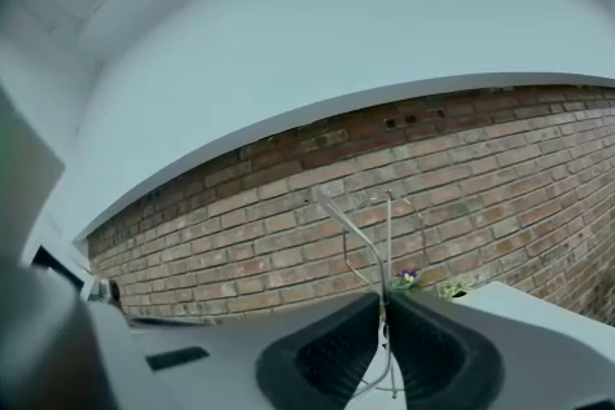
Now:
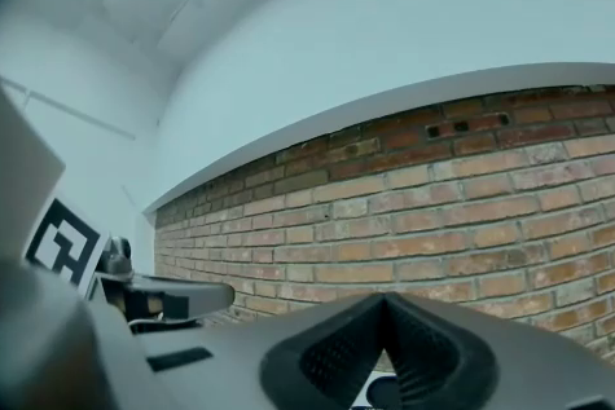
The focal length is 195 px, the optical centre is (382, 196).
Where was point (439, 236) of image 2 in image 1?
[405, 201]
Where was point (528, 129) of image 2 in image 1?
[459, 120]
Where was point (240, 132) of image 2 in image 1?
[204, 128]
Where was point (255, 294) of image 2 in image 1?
[238, 294]
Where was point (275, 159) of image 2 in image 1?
[238, 155]
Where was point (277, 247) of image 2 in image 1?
[257, 240]
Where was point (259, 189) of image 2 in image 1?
[224, 186]
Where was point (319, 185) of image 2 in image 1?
[293, 174]
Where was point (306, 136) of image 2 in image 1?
[273, 131]
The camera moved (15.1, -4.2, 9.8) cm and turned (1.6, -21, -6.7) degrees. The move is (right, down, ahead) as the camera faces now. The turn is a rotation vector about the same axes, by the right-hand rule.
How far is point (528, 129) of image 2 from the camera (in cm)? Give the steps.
Same point in image 1: (459, 120)
Lens distortion: too large to triangulate
Depth ≈ 43.1 cm
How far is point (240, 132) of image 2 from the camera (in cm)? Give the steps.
Same point in image 1: (204, 128)
Lens distortion: too large to triangulate
Depth ≈ 57.0 cm
